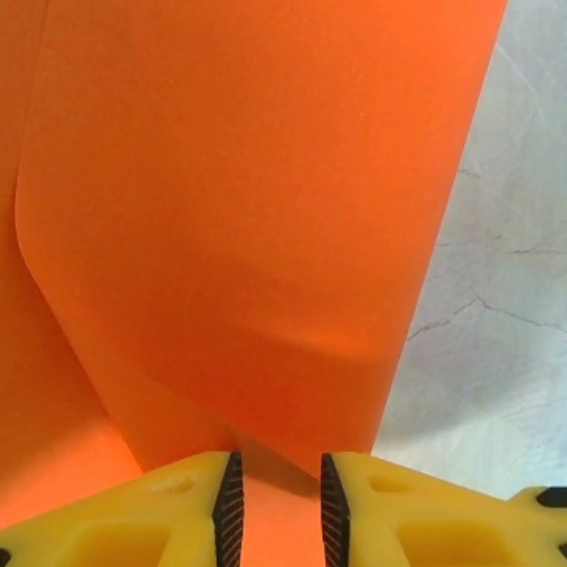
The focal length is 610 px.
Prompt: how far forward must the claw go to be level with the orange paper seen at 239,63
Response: 1.2in

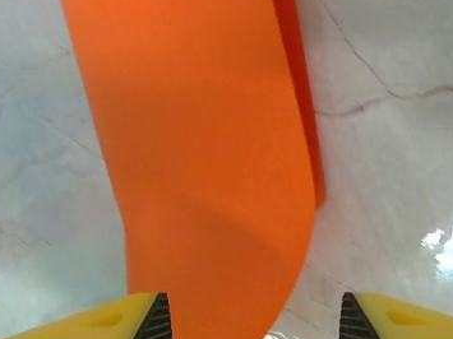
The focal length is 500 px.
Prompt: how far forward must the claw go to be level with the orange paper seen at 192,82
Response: 3.3in

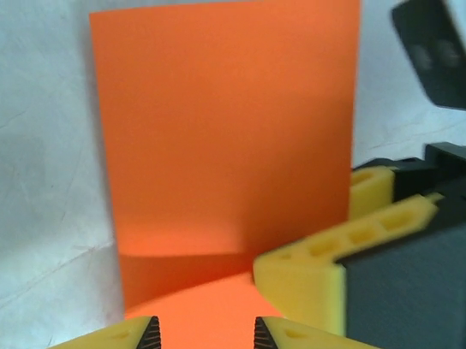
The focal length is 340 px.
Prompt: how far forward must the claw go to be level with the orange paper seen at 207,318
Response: 1.5in

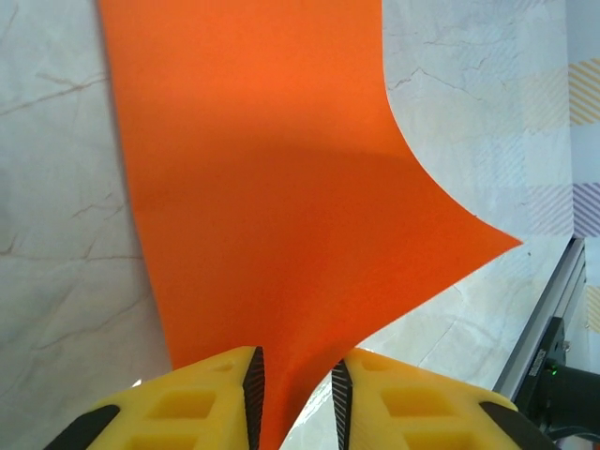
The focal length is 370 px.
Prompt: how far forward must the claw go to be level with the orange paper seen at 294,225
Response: 1.9in

